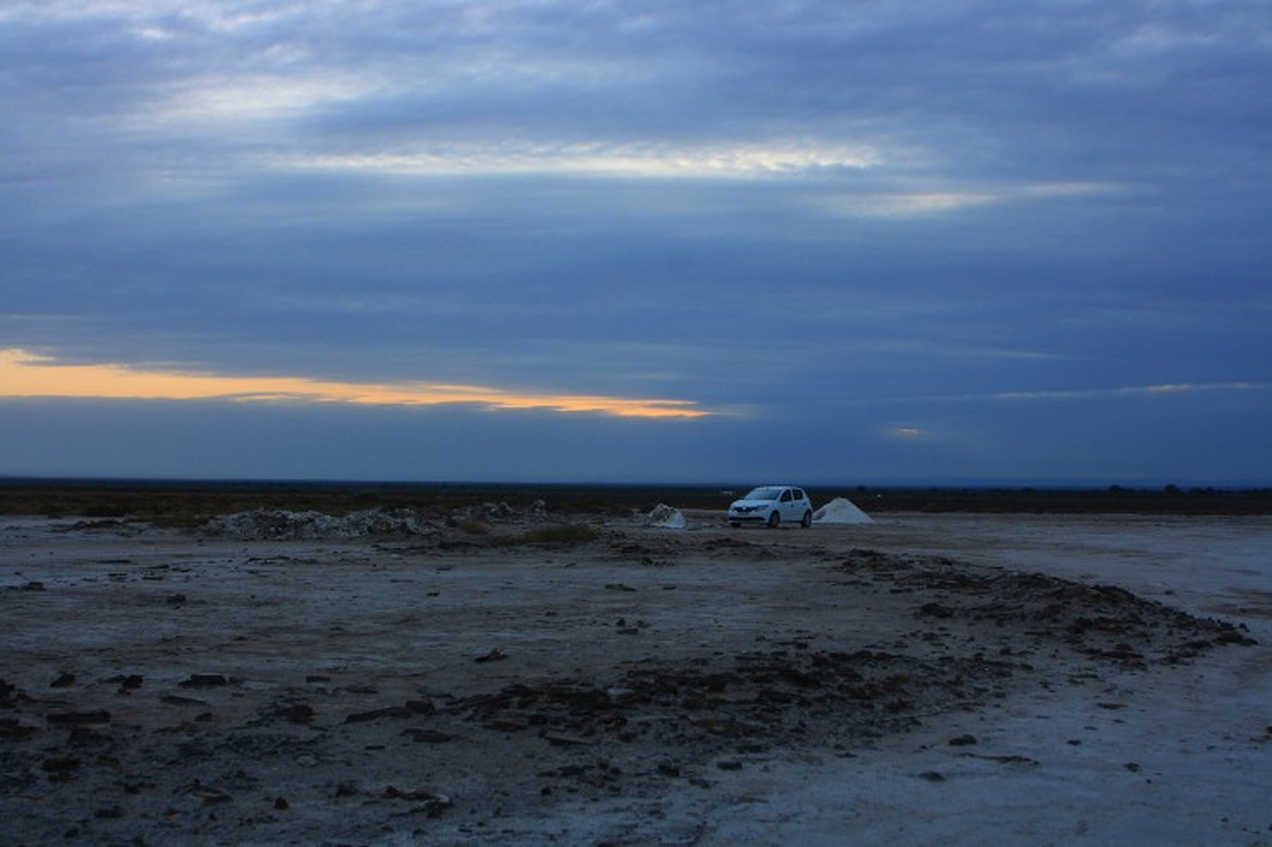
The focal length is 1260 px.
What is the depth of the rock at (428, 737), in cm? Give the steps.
Opposite edges: (404, 734), (452, 736)
True span ≈ 36.1 cm
Apparent span = √((452 - 404)² + (736 - 734)²) = 48 px
Depth = focal length × true span / apparent span = 1260 × 36.1 / 48 = 947.6 cm
